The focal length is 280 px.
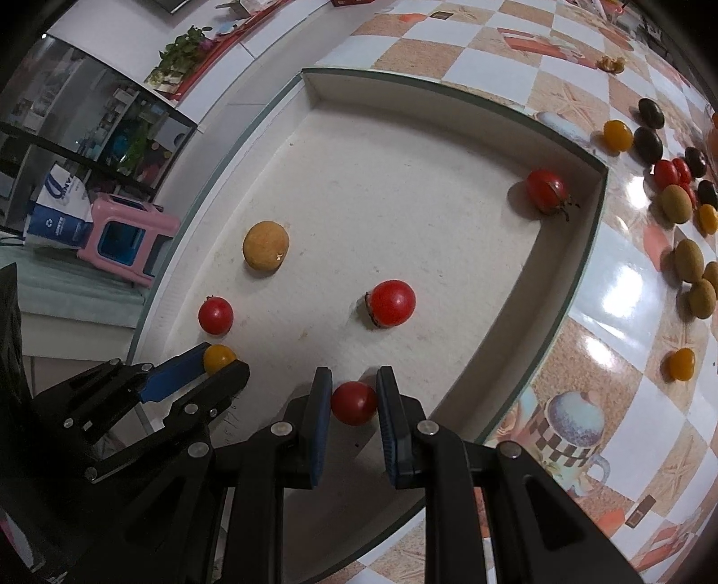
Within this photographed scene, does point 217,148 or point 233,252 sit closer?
point 233,252

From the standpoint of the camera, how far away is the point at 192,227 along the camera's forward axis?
167mm

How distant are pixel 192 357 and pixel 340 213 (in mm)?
124

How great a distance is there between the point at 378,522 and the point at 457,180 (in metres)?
0.19

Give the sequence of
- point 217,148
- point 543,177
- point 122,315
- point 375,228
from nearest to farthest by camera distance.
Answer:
point 543,177
point 375,228
point 122,315
point 217,148

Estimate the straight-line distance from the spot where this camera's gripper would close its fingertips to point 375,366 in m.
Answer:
0.01

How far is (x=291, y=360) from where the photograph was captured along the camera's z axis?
0.490ft

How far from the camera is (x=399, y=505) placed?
107 millimetres

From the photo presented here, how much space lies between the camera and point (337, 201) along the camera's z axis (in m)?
0.16

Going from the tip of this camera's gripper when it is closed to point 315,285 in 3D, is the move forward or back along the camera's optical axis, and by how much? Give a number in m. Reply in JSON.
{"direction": "forward", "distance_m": 0.022}

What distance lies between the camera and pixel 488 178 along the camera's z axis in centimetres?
12.7

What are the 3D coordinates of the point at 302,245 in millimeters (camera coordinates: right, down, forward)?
(-30, -36, 159)

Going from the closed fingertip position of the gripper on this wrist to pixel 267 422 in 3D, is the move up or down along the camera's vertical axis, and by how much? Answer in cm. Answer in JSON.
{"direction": "down", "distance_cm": 3.2}

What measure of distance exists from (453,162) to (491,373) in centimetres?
11.5

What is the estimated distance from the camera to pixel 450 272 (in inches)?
5.07

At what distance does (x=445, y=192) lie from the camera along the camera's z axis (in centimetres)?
13.5

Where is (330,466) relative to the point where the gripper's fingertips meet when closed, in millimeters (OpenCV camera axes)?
(-13, 50, 4)

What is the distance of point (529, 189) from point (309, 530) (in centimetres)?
23.3

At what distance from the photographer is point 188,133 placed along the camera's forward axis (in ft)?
3.76

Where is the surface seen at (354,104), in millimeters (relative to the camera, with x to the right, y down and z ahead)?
(1, -150, 165)

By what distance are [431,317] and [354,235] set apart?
0.06 meters

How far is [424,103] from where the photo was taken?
0.13 m

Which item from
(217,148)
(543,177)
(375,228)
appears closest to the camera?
(543,177)

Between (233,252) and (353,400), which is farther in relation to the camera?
(233,252)

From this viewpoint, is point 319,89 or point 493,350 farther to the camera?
point 319,89

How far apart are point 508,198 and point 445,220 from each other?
1.53 inches

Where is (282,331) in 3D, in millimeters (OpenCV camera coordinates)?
(-40, 14, 154)
